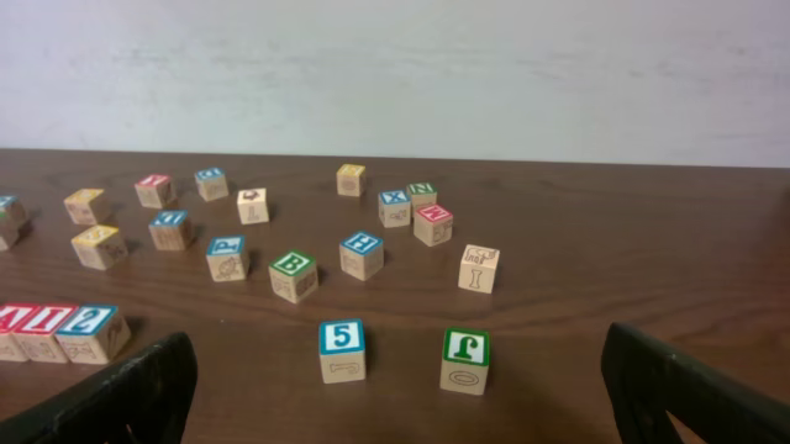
With the gripper as reference, the plain engraved block seen at x=482, y=258 sits to the right.
From the fingertips, the distance to the blue-lettered block seen at x=94, y=333 comes to 0.278 m.
For alignment with the cube seen at x=341, y=353, the direction of travel is left.
In the gripper's forward direction, the gap from the tips to the plain engraved block seen at x=482, y=258 measures 0.233 m.
